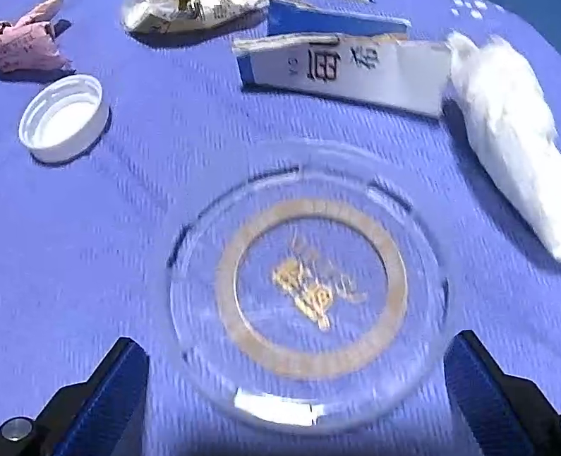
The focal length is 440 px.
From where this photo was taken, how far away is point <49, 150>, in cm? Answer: 14.8 centimeters
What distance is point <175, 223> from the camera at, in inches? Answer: 5.5 inches
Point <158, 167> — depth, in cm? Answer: 15.1 centimeters
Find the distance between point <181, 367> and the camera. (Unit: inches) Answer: 4.6 inches
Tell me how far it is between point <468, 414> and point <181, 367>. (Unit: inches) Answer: 3.1 inches
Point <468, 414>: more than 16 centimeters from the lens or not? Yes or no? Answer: no
